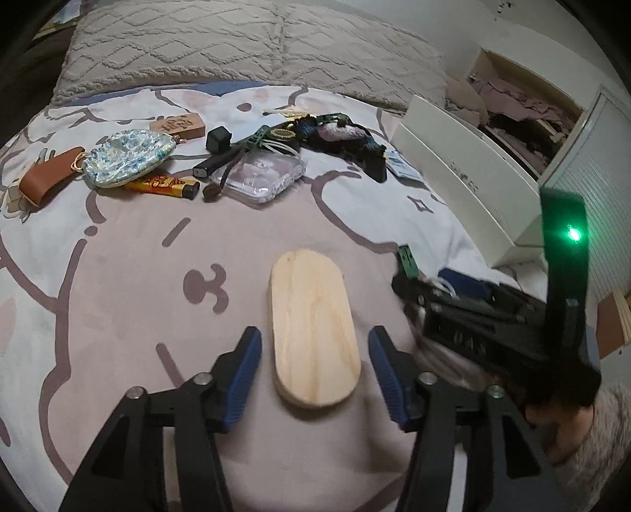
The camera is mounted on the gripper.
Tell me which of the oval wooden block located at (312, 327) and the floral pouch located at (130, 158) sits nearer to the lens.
The oval wooden block
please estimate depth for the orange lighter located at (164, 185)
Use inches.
7 in
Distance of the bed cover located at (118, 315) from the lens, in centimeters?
11 cm
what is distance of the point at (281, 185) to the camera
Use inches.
8 in
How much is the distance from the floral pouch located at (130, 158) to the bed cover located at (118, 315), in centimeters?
16 cm
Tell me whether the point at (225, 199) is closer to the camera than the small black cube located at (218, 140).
Yes
